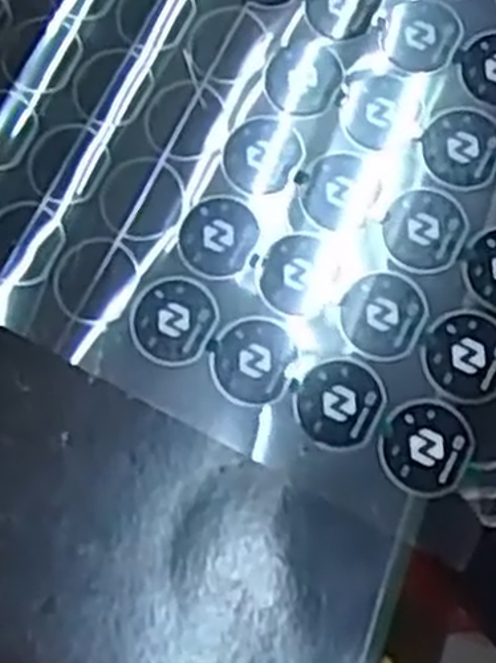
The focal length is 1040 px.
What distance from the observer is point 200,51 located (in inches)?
12.86

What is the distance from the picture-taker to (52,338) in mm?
312

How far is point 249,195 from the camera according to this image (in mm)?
318

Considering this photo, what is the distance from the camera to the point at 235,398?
307mm

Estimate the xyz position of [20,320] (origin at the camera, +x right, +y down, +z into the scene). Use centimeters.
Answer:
(-6.9, -0.4, 31.5)

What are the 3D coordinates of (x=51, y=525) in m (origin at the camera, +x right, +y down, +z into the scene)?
(-0.056, 0.055, 0.305)

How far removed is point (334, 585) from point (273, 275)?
0.090m

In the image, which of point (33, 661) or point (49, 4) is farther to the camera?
point (49, 4)

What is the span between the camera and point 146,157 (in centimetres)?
32.1

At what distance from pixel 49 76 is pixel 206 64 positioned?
5.1cm

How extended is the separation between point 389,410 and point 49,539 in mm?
104

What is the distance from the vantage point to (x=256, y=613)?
0.297 metres

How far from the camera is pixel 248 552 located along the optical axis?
0.301 m

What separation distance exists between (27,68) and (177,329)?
100mm

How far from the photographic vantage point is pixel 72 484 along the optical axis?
1.007 ft

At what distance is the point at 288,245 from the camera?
0.313 m

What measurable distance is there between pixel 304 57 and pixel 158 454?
0.130 meters

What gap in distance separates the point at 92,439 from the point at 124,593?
0.143 ft

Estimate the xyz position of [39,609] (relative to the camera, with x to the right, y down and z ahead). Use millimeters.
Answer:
(-59, 77, 302)
